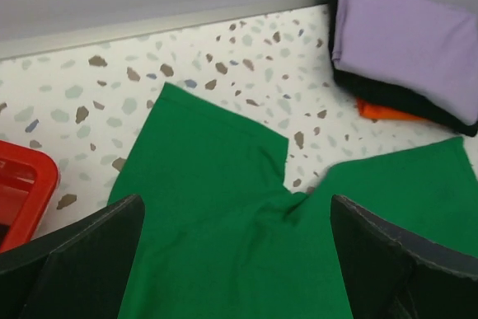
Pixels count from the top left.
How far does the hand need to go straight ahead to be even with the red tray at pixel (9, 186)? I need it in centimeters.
8.5
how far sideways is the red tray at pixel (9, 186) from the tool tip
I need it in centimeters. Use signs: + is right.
-20.9
